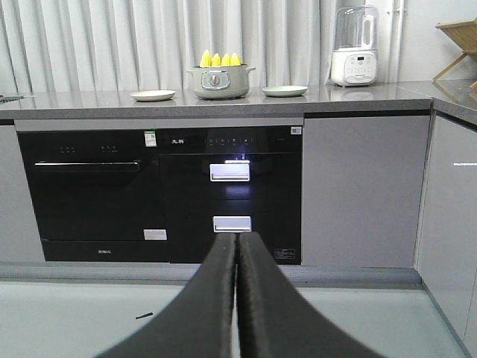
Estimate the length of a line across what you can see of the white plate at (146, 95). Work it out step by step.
Physical size ≈ 18.0 cm
Edges: (131, 95), (173, 95)
Size in pixels = 173 − 131 = 42 px
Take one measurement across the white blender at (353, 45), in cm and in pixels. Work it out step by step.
Physical size ≈ 21.4 cm
Edges: (334, 45), (376, 46)
Size in pixels = √((376 − 334)² + (46 − 45)²) = 42 px
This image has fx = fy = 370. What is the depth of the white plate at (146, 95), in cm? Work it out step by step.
Distance = focal length × physical size ÷ size in pixels = 370 × 18.0 ÷ 42 = 158.6 cm
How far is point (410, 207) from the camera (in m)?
1.49
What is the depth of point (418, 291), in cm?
156.8
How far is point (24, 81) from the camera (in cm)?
214.0
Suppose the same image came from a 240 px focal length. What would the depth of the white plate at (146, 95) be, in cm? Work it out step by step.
Distance = focal length × physical size ÷ size in pixels = 240 × 18.0 ÷ 42 = 102.9 cm
